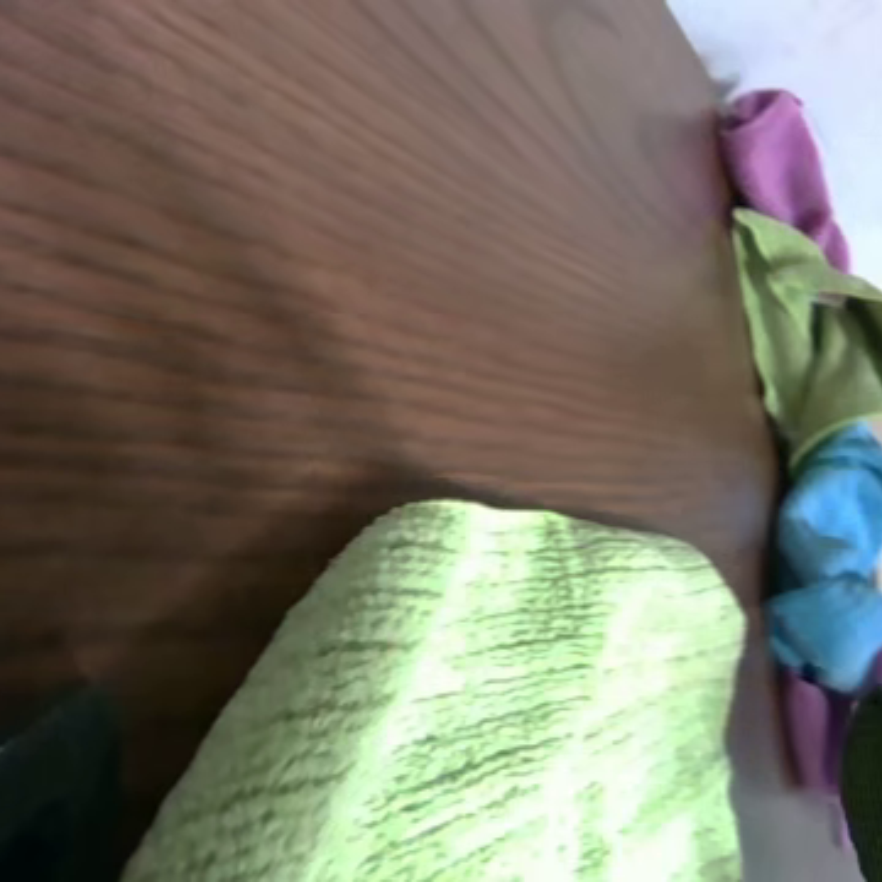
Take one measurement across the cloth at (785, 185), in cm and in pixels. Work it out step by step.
True size ≈ 5.8 cm
Edges: (737, 200), (822, 174)
Size in pixels = √((822 − 737)² + (200 − 174)²) = 89 px
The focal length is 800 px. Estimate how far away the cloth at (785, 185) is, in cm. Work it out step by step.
Depth = focal length × true size / size in pixels = 800 × 5.8 / 89 = 52.1 cm
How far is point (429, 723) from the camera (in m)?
0.146
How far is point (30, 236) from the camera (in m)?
0.102
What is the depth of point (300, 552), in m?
0.137
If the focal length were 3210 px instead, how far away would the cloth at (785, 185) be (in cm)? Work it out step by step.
Depth = focal length × true size / size in pixels = 3210 × 5.8 / 89 = 209.2 cm
